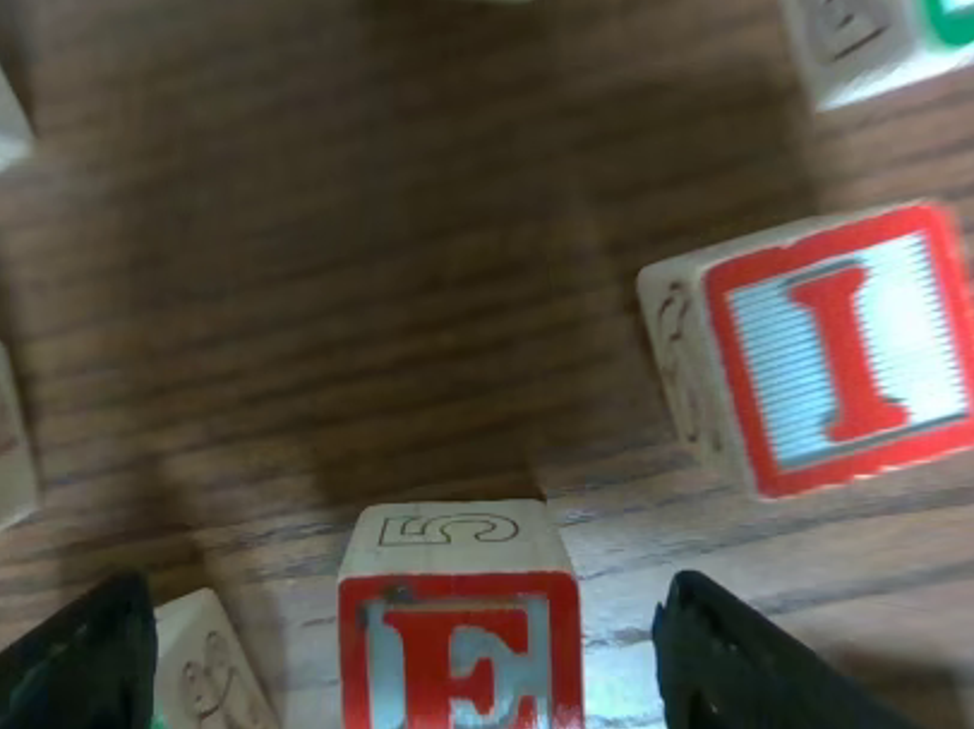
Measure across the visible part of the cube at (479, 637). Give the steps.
Real size: about 2.9 cm
Endpoints: (342, 642), (579, 635)
Apparent size = sqrt((579 - 342)^2 + (642 - 635)^2) = 237 px
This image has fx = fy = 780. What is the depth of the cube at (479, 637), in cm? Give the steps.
Depth = focal length * real size / apparent size = 780 * 2.9 / 237 = 9.5 cm
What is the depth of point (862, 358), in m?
0.089
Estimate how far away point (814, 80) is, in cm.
11.3
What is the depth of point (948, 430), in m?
0.089
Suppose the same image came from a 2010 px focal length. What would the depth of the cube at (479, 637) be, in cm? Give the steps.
Depth = focal length * real size / apparent size = 2010 * 2.9 / 237 = 24.6 cm
